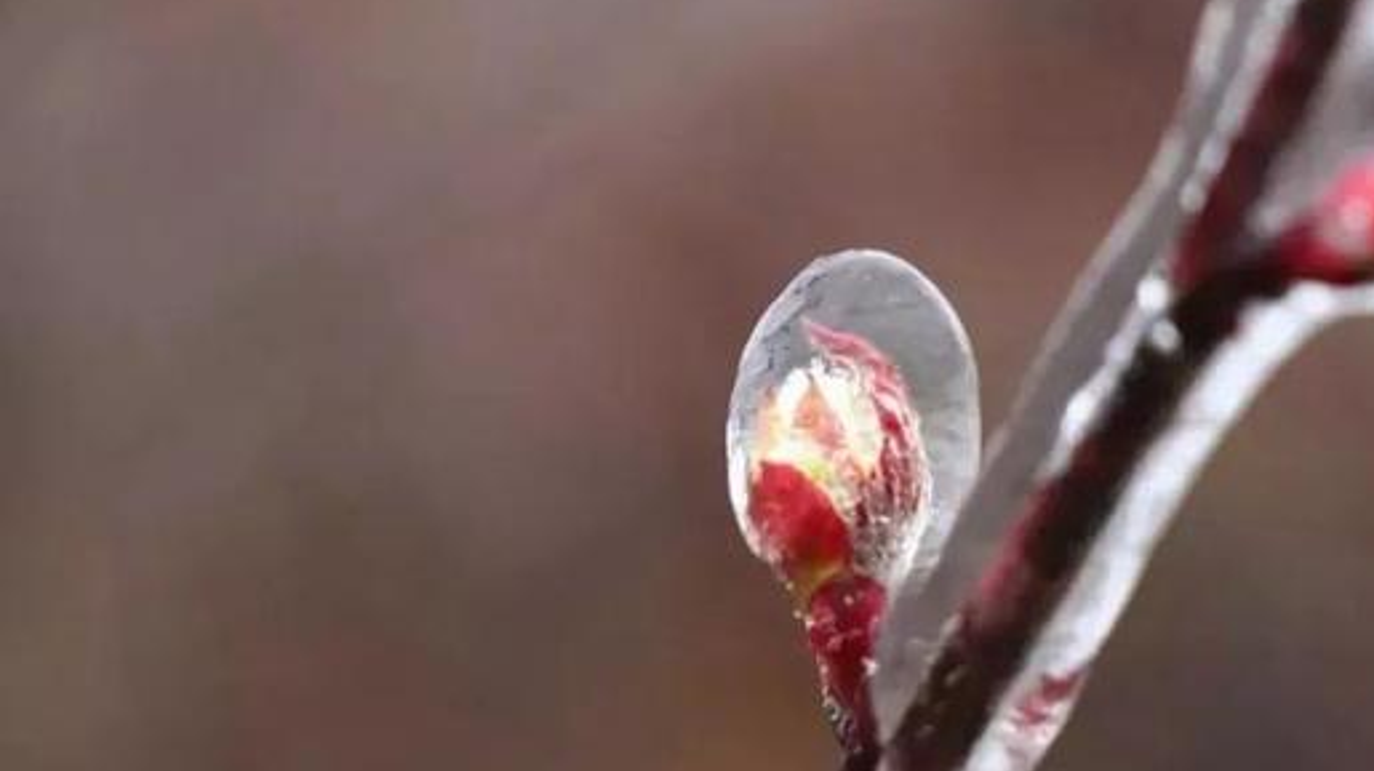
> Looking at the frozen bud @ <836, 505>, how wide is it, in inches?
0.3 in
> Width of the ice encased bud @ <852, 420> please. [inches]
0.4 in
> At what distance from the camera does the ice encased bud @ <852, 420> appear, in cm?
12.2 cm
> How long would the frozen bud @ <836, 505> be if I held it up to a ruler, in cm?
1.6 cm
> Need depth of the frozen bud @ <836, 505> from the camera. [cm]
12.1 cm
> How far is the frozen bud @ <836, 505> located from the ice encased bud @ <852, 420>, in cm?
0.3 cm
